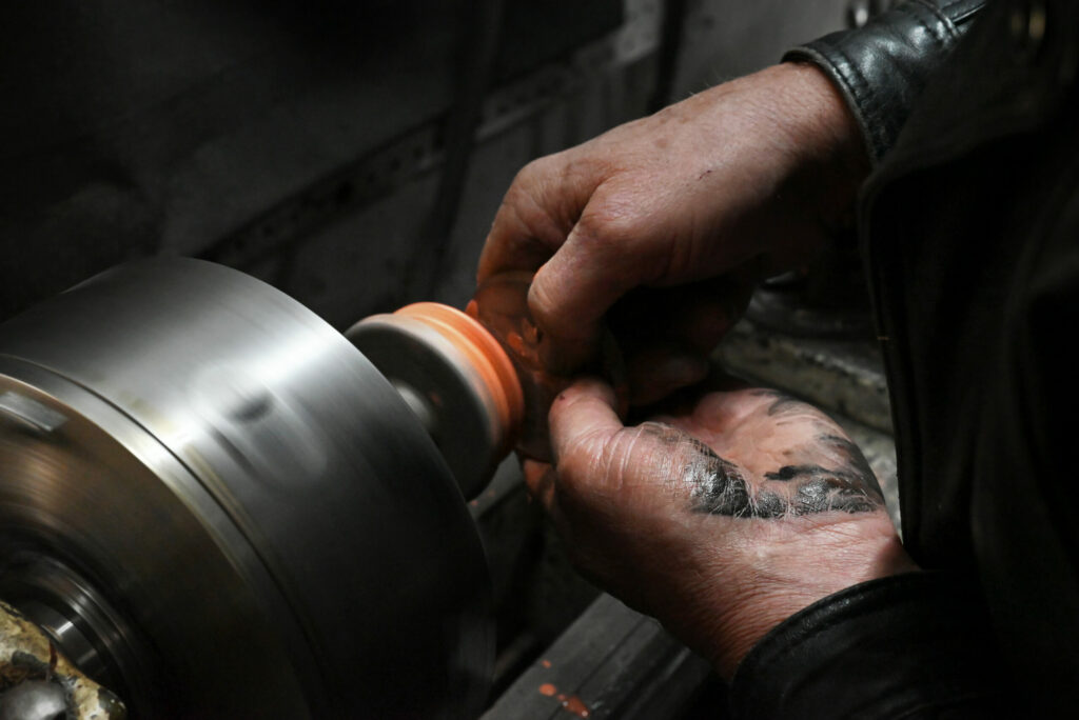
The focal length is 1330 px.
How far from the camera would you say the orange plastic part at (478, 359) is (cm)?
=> About 39.4 cm.
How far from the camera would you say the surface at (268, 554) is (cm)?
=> About 31.1 cm.
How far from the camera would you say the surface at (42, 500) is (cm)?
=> About 32.8 cm.
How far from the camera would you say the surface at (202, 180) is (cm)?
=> About 51.2 cm.
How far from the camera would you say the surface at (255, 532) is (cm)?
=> About 31.1 cm.
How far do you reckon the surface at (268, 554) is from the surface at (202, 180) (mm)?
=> Looks like 240 mm.
